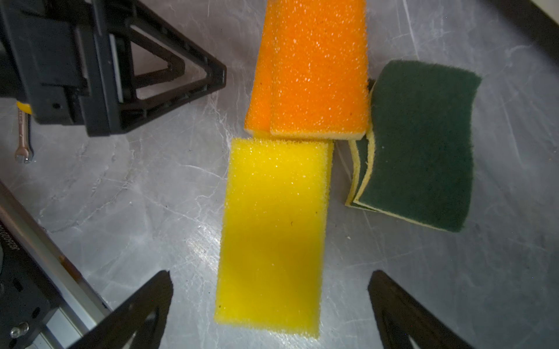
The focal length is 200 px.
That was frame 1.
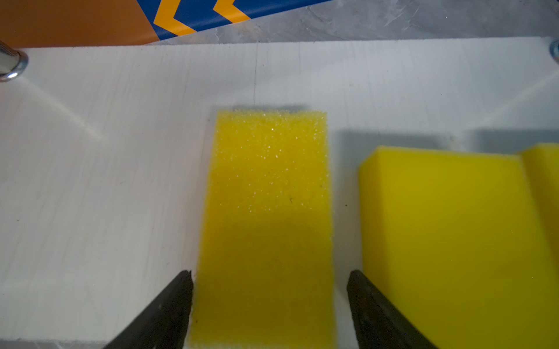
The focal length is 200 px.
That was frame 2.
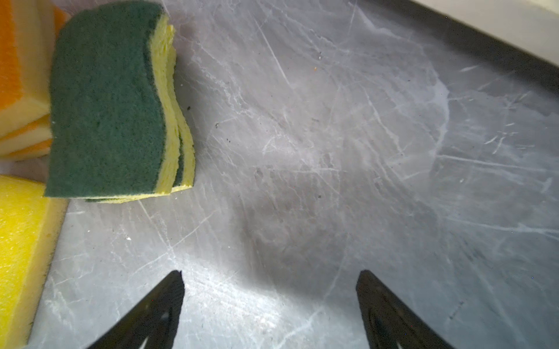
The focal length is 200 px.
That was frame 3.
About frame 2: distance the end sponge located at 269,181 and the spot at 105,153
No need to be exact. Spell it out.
twelve centimetres
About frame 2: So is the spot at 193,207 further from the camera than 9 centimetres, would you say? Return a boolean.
true
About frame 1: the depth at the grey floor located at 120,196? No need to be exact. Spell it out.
twenty-one centimetres
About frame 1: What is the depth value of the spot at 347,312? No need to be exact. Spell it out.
eighteen centimetres
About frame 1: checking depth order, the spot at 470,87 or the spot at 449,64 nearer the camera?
the spot at 470,87
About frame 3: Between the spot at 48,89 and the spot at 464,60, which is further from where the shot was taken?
the spot at 464,60
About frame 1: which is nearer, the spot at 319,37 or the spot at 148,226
the spot at 319,37
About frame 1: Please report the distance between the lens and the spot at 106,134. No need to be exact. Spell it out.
ten centimetres
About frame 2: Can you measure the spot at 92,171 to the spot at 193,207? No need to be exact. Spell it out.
eight centimetres
